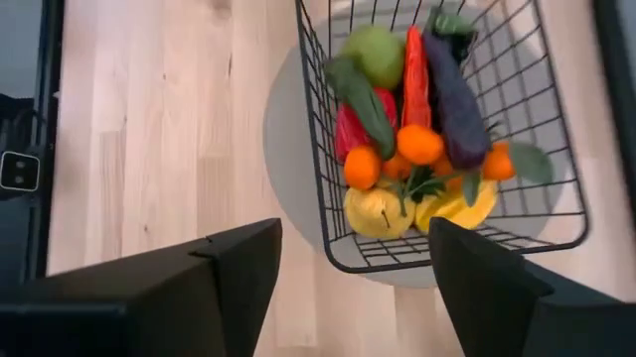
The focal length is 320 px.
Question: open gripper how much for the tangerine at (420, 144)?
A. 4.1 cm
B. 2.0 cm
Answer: A. 4.1 cm

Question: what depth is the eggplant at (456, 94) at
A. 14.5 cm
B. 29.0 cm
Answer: B. 29.0 cm

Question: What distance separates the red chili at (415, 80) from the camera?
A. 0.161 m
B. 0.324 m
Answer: B. 0.324 m

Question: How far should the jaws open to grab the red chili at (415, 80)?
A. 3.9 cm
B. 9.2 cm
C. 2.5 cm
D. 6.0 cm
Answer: C. 2.5 cm

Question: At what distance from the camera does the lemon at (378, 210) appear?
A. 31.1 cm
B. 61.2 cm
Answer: A. 31.1 cm

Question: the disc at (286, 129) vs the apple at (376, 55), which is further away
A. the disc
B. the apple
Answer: A. the disc

